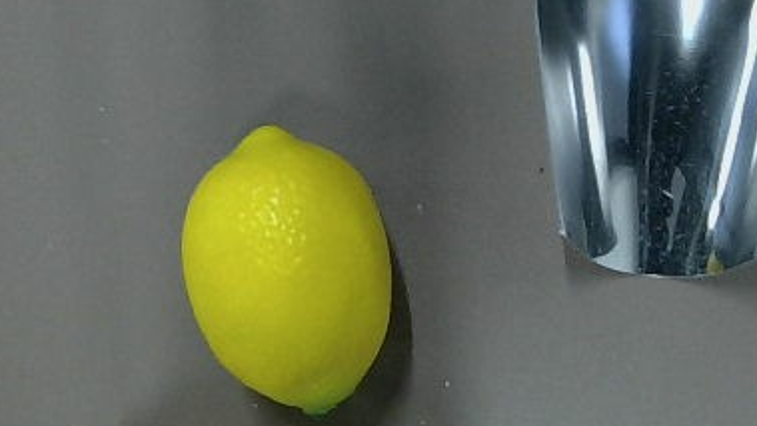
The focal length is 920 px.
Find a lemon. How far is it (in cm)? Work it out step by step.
Location: (288, 269)
Edge pixels: (238, 379), (336, 156)
Apparent span = √((336 - 238)² + (379 - 156)²) = 244 px
Real span ≈ 7.6 cm
Depth = focal length · real span / apparent span = 920 · 7.6 / 244 = 28.7 cm
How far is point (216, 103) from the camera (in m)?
0.343
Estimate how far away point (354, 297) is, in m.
0.285
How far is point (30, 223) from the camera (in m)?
0.348
